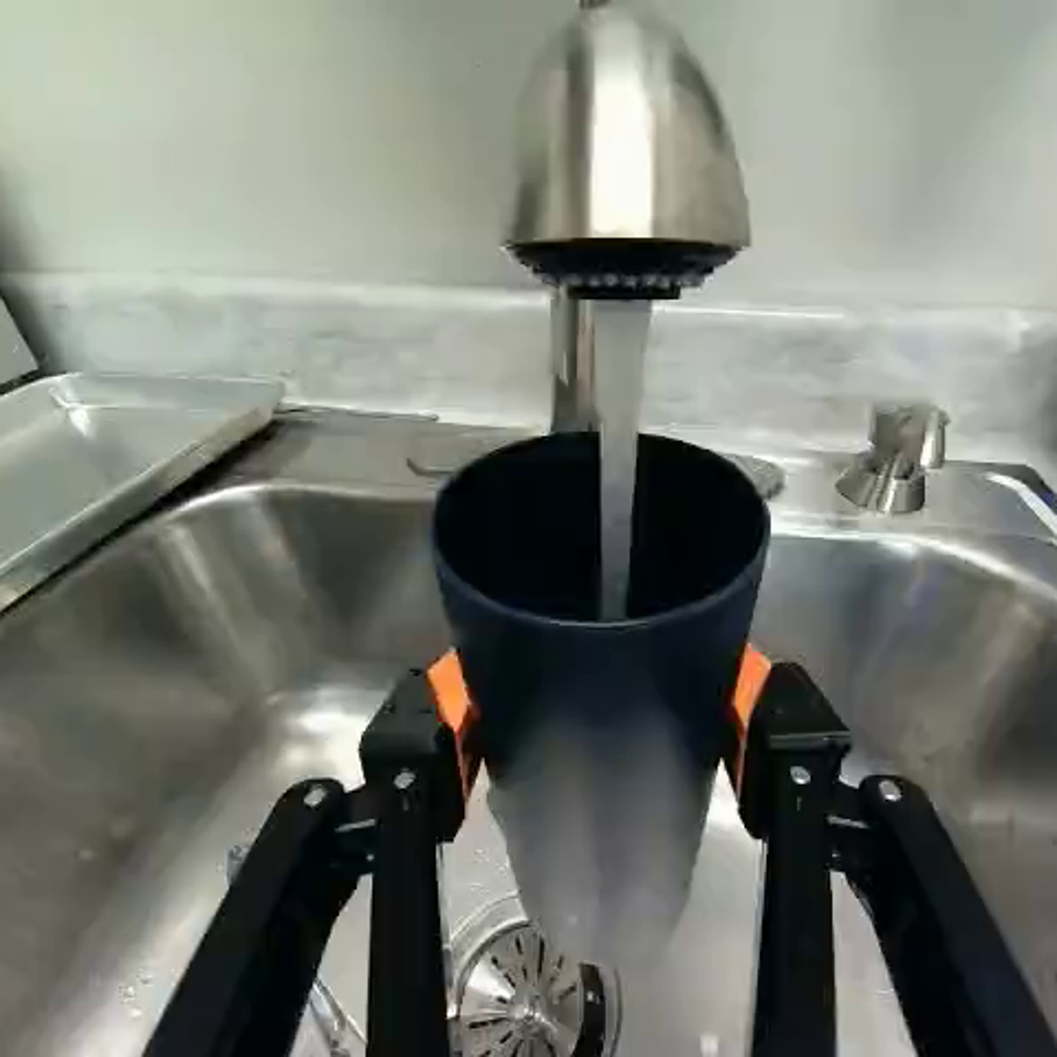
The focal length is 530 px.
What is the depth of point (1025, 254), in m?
0.348
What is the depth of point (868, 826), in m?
0.115
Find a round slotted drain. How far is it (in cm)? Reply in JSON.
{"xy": [529, 1000], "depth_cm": 31.2}
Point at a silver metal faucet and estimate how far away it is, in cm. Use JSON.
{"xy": [881, 483], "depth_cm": 33.0}
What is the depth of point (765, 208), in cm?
35.3
